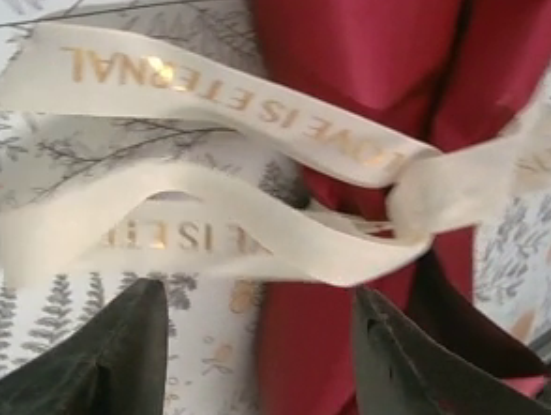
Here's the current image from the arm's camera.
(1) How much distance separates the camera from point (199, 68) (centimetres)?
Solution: approximately 21.8 cm
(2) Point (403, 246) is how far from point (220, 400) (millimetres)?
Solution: approximately 124 mm
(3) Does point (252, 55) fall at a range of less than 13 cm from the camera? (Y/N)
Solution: N
